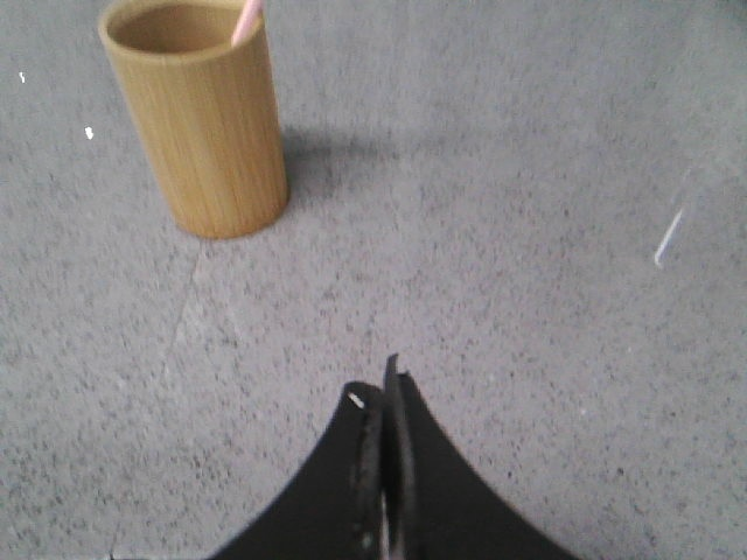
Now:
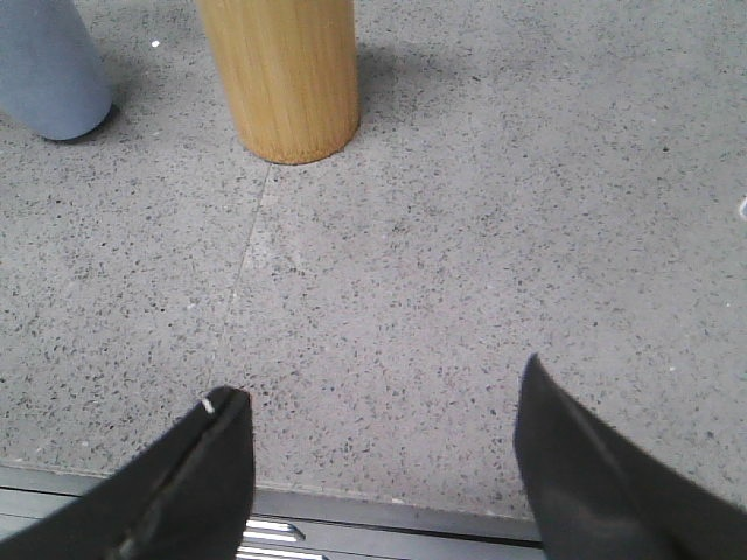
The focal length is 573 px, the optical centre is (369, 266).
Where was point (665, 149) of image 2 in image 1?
[566, 212]
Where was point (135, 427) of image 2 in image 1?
[64, 509]
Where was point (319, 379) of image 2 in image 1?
[251, 447]
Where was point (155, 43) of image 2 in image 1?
[90, 133]
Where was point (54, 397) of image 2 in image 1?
out of view
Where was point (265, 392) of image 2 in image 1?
[197, 464]
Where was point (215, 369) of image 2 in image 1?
[146, 444]
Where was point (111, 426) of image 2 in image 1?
[39, 510]
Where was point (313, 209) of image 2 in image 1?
[245, 281]
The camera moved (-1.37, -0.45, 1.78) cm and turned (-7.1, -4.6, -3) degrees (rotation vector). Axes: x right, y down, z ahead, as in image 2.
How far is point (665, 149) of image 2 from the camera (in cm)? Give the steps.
Same point in image 1: (566, 212)
Lens distortion: small
With the camera's turn undone = (566, 212) rotated by (7.1, 4.6, 3) degrees = (628, 148)
Shift in x = 628 - 665 = -37 px
Pixels from centre = 628 - 369 = 259 px
Depth = (focal length · move right - pixels from centre · move ahead) / shift = (573 · (-1.37) - 259 · 1.78) / (-37) = (-785.01 - 461.02) / (-37) = -1246.03 / (-37) = 33.7 cm
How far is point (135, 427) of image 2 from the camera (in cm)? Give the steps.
Same point in image 1: (64, 509)
Lens distortion: small
With the camera's turn undone = (64, 509) rotated by (7.1, 4.6, 3) degrees = (122, 408)
Shift in y = 408 - 427 = -19 px
Pixels from centre = 408 - 266 = 142 px
Depth = (focal length · move down - pixels from centre · move ahead) / shift = (573 · (-0.45) - 142 · 1.78) / (-19) = (-257.85 - 252.76) / (-19) = -510.61 / (-19) = 26.9 cm
